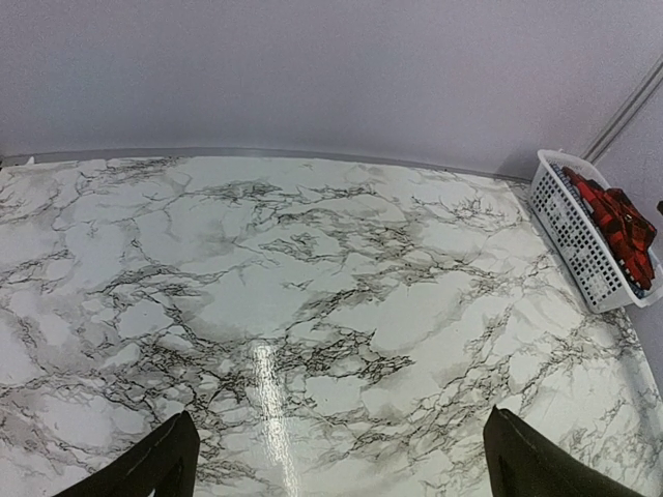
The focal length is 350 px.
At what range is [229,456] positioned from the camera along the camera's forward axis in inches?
10.46

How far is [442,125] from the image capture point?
0.545m

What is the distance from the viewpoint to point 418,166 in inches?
23.00

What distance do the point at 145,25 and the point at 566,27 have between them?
60.0 cm

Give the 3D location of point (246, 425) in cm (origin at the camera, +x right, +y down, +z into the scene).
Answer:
(-8.4, 15.5, 28.7)

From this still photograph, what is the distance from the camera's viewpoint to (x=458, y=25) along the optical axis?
38.7 centimetres

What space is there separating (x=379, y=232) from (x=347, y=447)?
0.906 feet

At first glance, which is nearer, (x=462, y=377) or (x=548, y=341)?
(x=462, y=377)

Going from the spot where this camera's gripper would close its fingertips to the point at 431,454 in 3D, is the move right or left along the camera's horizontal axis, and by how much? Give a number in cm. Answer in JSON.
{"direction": "right", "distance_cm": 9.6}

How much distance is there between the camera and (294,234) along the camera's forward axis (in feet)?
1.394

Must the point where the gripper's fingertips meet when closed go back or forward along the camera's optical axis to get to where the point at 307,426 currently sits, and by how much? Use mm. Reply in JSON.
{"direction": "forward", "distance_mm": 209}

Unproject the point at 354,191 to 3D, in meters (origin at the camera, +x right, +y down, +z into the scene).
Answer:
(0.024, -0.093, 0.499)

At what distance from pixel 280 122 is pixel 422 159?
267 millimetres

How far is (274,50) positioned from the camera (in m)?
0.379

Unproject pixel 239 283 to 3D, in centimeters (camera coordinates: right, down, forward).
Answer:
(-10.6, 3.0, 36.7)

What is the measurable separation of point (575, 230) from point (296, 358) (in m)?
0.511

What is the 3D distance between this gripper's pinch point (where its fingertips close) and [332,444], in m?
0.240

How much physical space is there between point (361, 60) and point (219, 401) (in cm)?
43.7

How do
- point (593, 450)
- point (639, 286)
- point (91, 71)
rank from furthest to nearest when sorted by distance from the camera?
point (639, 286)
point (593, 450)
point (91, 71)

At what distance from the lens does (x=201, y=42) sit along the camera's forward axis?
346mm

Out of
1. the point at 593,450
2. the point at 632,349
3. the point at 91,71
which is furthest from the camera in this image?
the point at 632,349

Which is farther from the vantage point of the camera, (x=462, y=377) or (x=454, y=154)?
(x=454, y=154)

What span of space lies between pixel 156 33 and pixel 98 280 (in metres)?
0.291

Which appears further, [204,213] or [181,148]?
[181,148]

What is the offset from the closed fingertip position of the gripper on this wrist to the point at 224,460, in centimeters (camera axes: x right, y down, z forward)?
(-10.2, 12.8, 16.9)

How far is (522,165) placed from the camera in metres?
0.675

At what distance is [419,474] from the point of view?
298 millimetres
